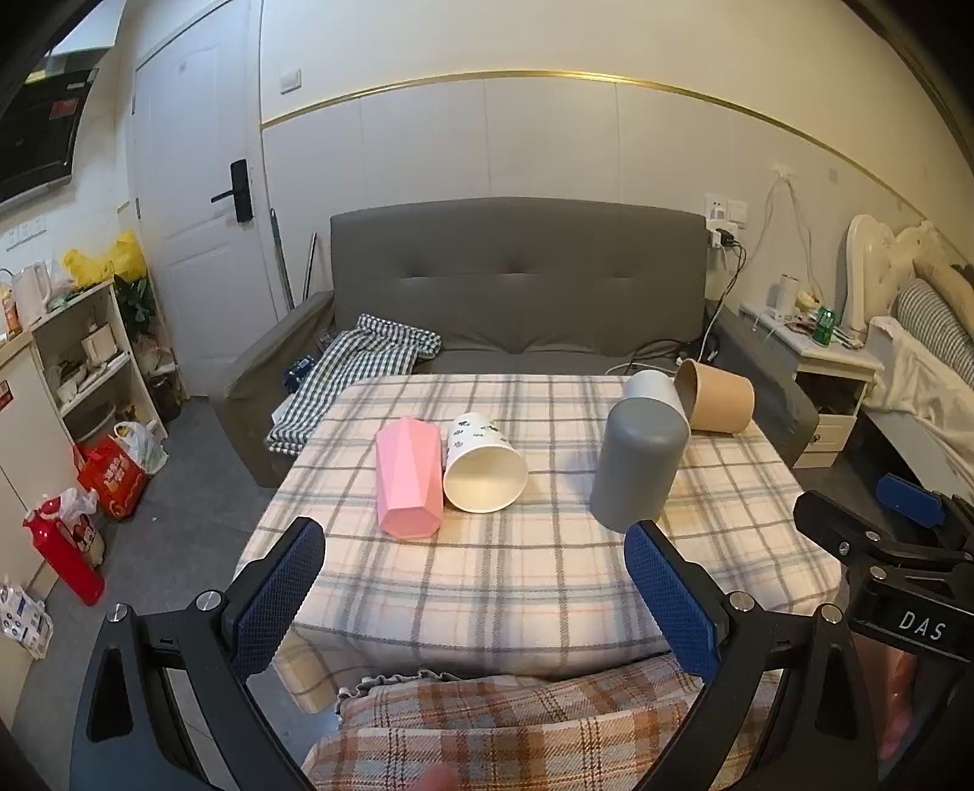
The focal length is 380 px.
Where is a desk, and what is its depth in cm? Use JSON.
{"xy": [518, 585], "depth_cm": 26.5}
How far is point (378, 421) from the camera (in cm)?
45.9
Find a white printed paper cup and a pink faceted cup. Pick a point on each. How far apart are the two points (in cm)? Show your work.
White printed paper cup: pixel (484, 475), depth ≈ 32.8 cm
Pink faceted cup: pixel (406, 481), depth ≈ 29.3 cm
Difference across the image ≈ 6.3 cm
Depth difference = 32.8 − 29.3 = 3.5 cm
Total distance = √(difference across the image² + depth difference²) = √(6.3² + 3.5²) = 7.2 cm
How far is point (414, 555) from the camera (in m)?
0.291
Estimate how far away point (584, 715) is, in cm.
16.9
